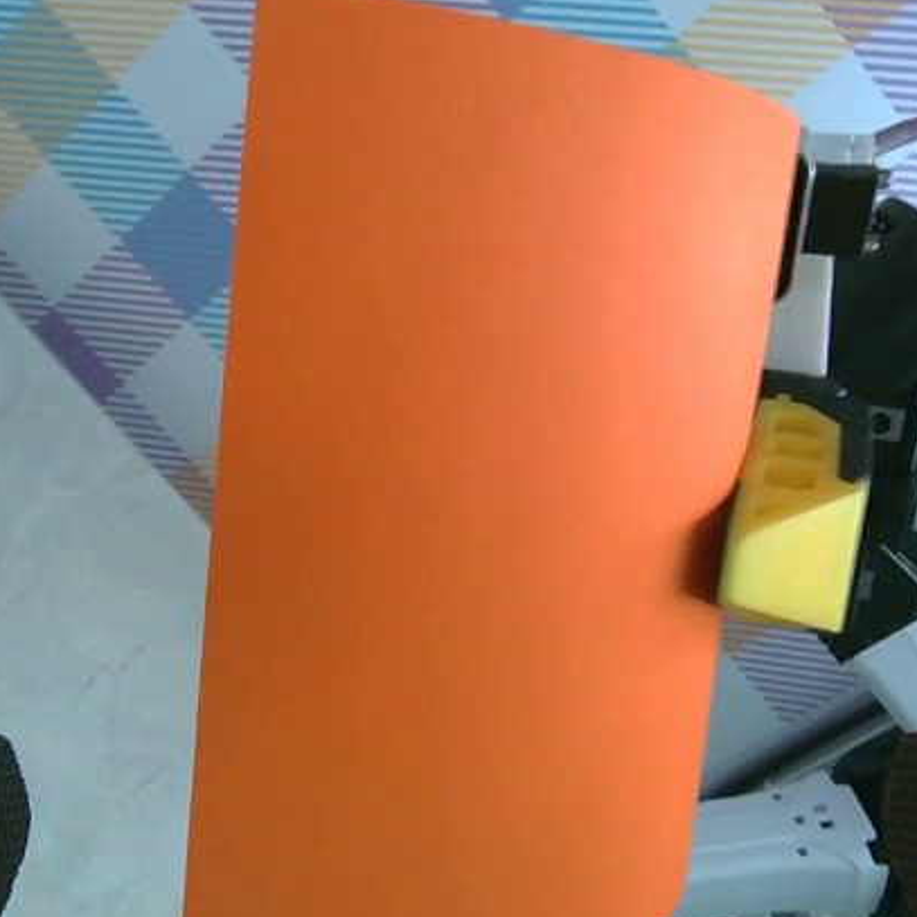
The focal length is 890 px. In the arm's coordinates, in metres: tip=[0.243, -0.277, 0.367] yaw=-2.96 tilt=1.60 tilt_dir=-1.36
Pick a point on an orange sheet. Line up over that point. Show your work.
Orange sheet: at (510, 228)
Going straight down, the gripper lands: left of the picture
Error right in the picture ≈ -0.028 m (measured parallel to the ground, though from here the point appears right of the landing spot)
Error up in the picture ≈ 0.061 m
Picture right, in the arm's axes = (cos(yaw), sin(yaw)) = (cos(-2.96), sin(-2.96)) = (-0.984, -0.181)
Picture up, in the arm's axes = (-sin(yaw), cos(yaw)) = (0.181, -0.984)
Move = error right · picture right + error up · picture up = -0.028 · (-0.984, -0.181) + 0.061 · (0.181, -0.984) = (0.039, -0.055) m
Target = tip + move = (0.243, -0.277) + (0.039, -0.055) = (0.282, -0.332) m
Length of the move = √(0.039² + (-0.055)²) = 0.067 m
Lined up already (within 0.02 m)? 0.067 ≥ 0.02, so no
